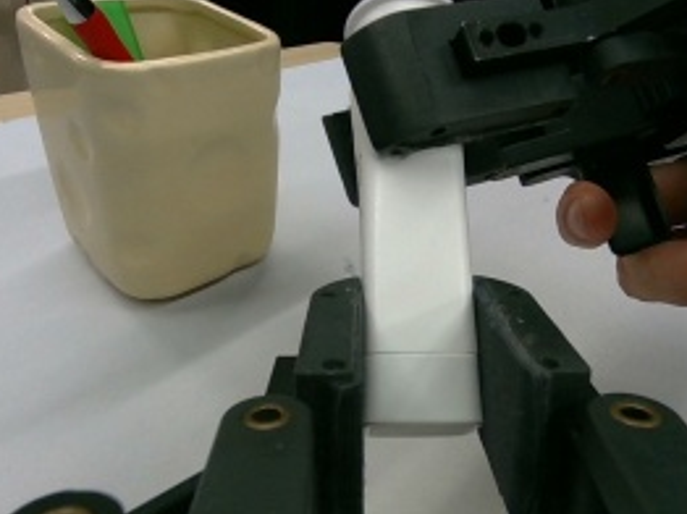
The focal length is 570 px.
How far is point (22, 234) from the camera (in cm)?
29.5
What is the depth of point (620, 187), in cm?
16.5
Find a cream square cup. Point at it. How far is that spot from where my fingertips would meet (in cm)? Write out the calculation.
Where the fingertips would meet: at (418, 324), depth: about 11.4 cm
Cream square cup: at (158, 124), depth: about 20.4 cm
Forward = object depth - fingertip depth = 20.4 - 11.4 = 9.0 cm
Right of the fingertips: about -8.6 cm
Down from the fingertips: about -6.6 cm
Distance = sqrt(forward^2 + right^2 + down^2) = sqrt(9.0^2 + (-8.6)^2 + (-6.6)^2) = 14.1 cm
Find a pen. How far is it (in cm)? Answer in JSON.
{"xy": [90, 22], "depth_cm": 21.8}
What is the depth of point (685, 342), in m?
0.298
